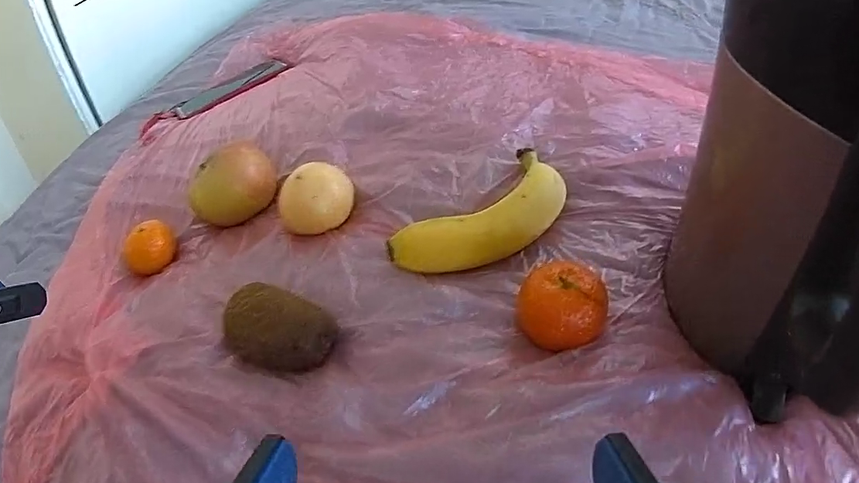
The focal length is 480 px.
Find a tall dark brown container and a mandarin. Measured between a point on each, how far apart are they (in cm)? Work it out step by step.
Tall dark brown container: at (837, 143), depth ≈ 11.1 cm
Mandarin: at (562, 303), depth ≈ 23.1 cm
Offset across the image ≈ 9.0 cm
Depth offset = 23.1 − 11.1 = 12.0 cm
Straight-line distance = √(offset across the image² + depth offset²) = √(9.0² + 12.0²) = 15.0 cm
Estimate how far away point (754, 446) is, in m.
0.178
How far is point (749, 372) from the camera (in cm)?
20.7
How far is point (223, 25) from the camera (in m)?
1.026
